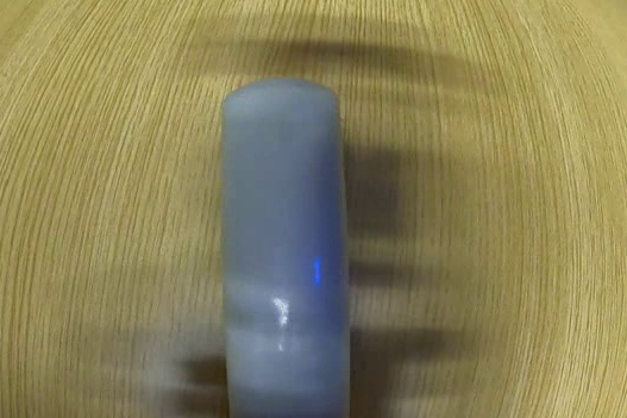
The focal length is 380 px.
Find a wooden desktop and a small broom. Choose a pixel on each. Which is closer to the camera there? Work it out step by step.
Wooden desktop: pixel (12, 211), depth ≈ 14.4 cm
Small broom: pixel (283, 282), depth ≈ 9.5 cm
Compare the depths: 9.5 < 14.4
Closer: small broom
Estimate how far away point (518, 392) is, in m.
0.132
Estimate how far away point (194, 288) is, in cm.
14.0
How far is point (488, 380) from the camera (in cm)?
13.3
